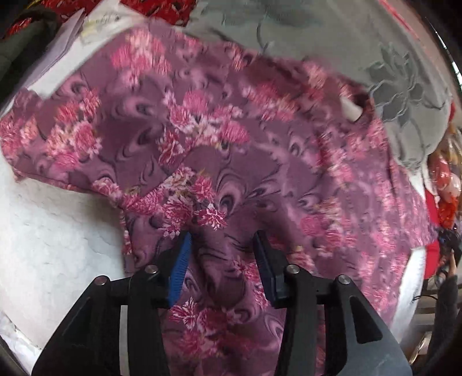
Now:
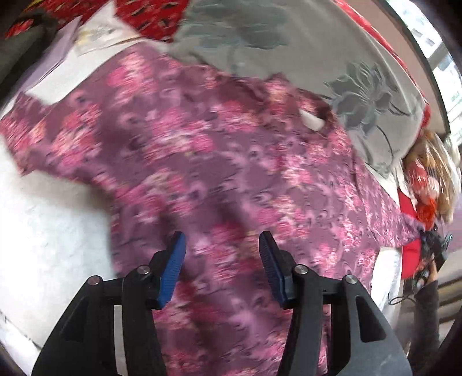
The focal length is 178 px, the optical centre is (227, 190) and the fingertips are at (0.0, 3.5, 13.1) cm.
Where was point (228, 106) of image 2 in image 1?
[261, 90]
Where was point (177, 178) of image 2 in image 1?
[204, 179]
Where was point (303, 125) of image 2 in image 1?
[342, 114]
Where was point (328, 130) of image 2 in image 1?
[366, 121]
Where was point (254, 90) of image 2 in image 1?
[289, 71]
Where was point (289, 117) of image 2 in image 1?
[329, 104]
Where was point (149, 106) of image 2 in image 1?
[163, 89]
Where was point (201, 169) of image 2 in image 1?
[235, 166]
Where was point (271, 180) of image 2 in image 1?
[315, 179]
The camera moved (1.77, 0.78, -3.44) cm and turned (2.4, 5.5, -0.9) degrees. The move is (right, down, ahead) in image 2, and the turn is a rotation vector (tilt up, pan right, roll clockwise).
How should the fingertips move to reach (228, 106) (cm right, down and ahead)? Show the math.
In image 1: (261, 90)
Lens distortion: too large to triangulate
Depth by eye ~ 19.6 cm
Right of the camera ~ 0.2 cm
Down from the camera ~ -10.0 cm
Offset = (right, down, depth) - fingertips = (0.2, -10.0, 19.6) - (0.0, 3.5, 13.1) = (0.2, -13.5, 6.5) cm
Would closing now pinch that exact spot? no
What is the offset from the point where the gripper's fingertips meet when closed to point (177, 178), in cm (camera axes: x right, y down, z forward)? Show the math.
In image 1: (204, 179)
Lens distortion: too large to triangulate
Depth by eye ~ 14.1 cm
Right of the camera = (x - centre x) * depth / focal length = (177 - 227) * 14.1 / 178 = -4.0 cm
Down from the camera = (y - centre y) * depth / focal length = (178 - 190) * 14.1 / 178 = -1.0 cm
Offset = (right, down, depth) - fingertips = (-4.0, -1.0, 14.1) - (0.0, 3.5, 13.1) = (-4.0, -4.5, 1.0) cm
Would closing now pinch that exact spot? no
